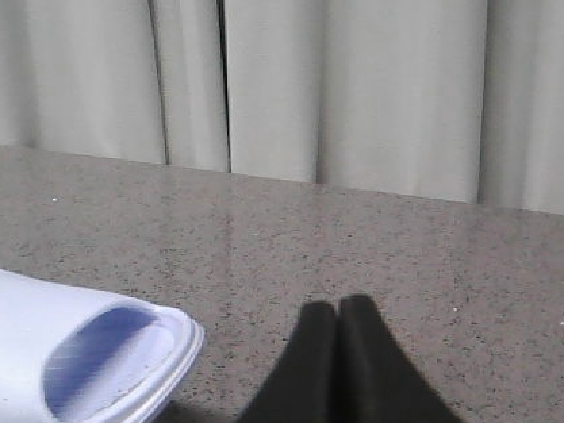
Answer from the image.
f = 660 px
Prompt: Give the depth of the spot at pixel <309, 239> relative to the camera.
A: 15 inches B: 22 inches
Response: B

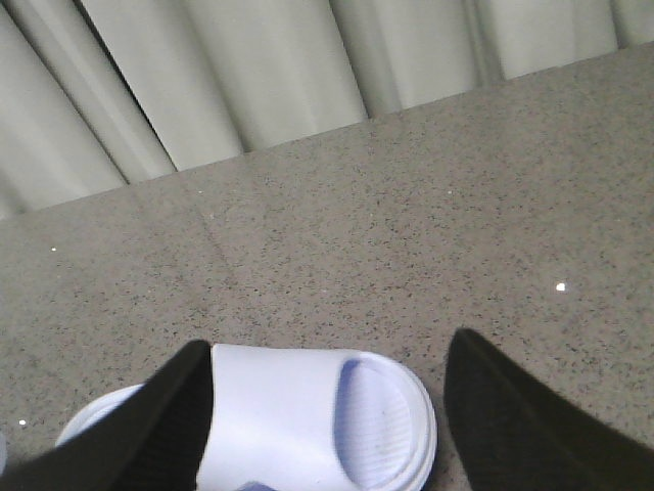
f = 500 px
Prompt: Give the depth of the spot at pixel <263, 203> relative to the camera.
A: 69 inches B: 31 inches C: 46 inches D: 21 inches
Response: D

